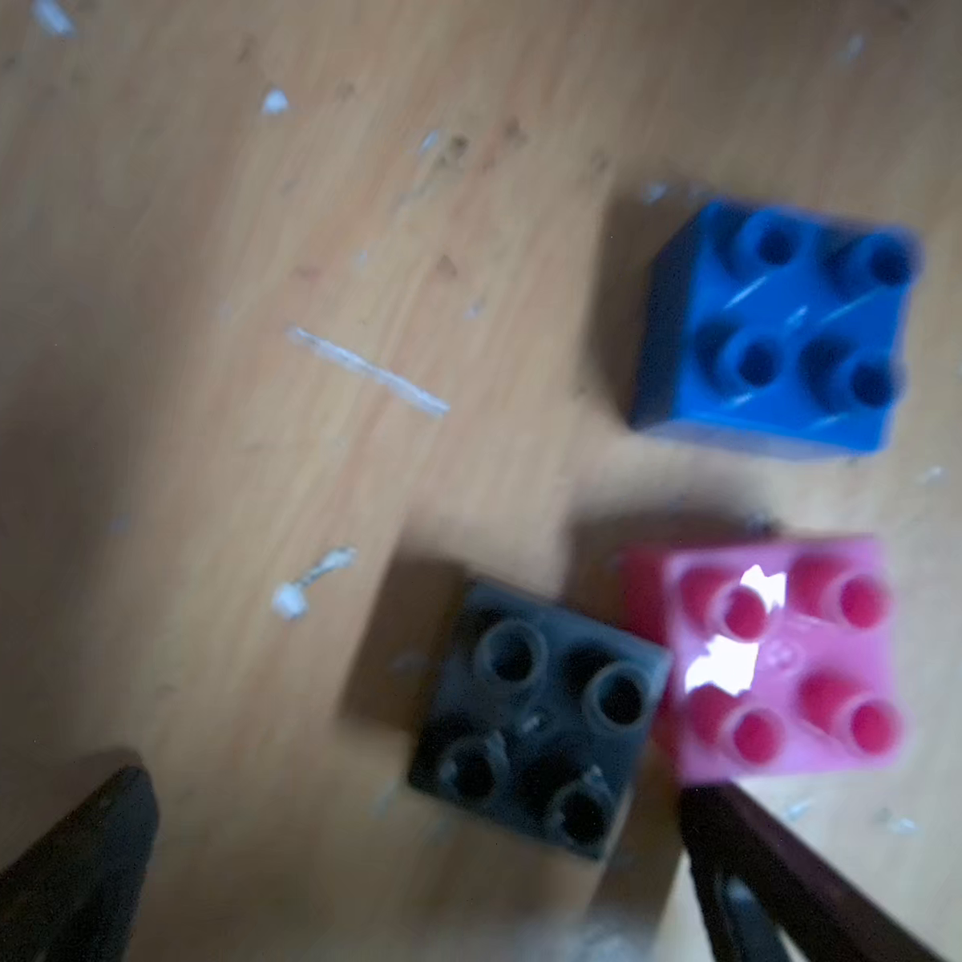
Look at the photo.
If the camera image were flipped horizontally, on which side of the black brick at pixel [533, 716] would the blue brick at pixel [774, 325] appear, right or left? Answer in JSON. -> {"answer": "left"}
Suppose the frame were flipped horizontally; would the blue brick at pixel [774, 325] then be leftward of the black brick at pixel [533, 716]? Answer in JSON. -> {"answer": "yes"}
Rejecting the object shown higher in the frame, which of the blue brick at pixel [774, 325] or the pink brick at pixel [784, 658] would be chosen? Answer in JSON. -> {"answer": "the pink brick"}
